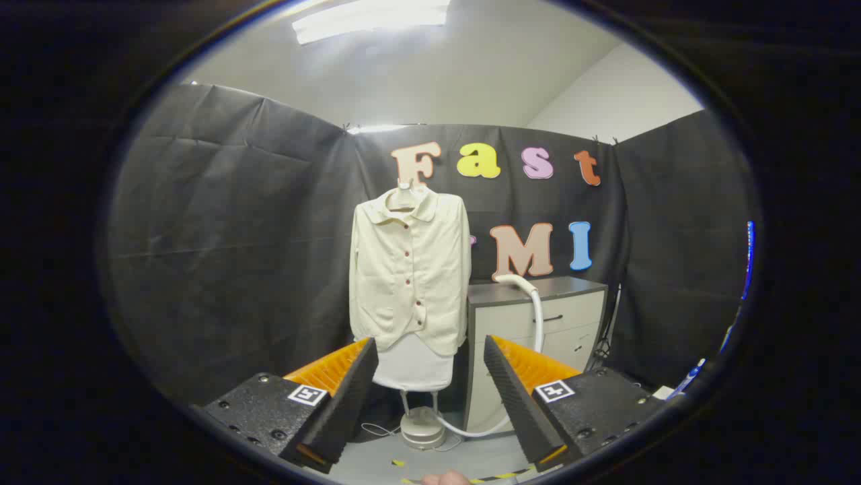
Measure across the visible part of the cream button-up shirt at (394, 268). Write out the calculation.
Physical size: about 41.6 cm
Edge pixels: (350, 265), (469, 273)
Size in the image = sqrt((469 - 350)^2 + (273 - 265)^2) = 119 px
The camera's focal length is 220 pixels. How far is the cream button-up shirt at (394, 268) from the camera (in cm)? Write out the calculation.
Depth = focal length * physical size / size in the image = 220 * 41.6 / 119 = 76.9 cm
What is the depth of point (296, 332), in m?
0.646
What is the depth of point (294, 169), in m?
0.687
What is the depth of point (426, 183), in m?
1.071
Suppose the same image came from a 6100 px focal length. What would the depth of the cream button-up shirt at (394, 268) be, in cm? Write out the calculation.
Depth = focal length * physical size / size in the image = 6100 * 41.6 / 119 = 2132.4 cm
